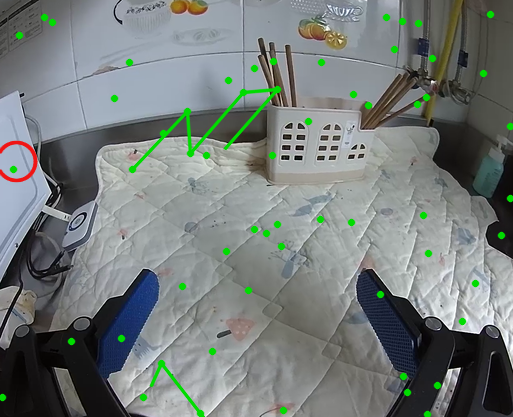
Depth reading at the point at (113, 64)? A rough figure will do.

About 34 centimetres.

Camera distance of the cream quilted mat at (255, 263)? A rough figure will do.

About 29 centimetres.

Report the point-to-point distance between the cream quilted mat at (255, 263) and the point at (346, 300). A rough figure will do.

About 12 centimetres.

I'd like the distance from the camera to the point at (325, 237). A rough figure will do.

About 33 centimetres.

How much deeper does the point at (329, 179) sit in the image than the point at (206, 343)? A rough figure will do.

About 23 centimetres.

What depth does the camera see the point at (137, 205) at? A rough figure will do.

About 38 centimetres.

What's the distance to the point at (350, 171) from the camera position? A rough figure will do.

About 43 centimetres.

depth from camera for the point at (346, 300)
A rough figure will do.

About 25 centimetres.

